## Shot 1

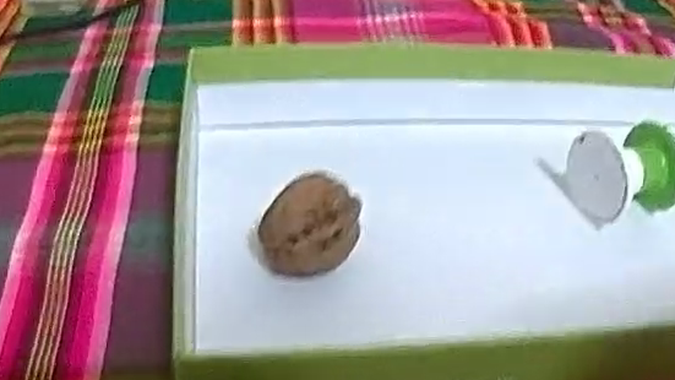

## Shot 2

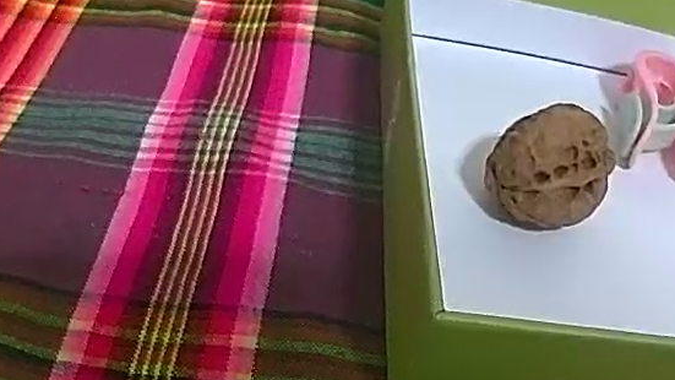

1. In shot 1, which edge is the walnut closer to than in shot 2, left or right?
left
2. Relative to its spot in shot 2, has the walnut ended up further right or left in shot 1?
left
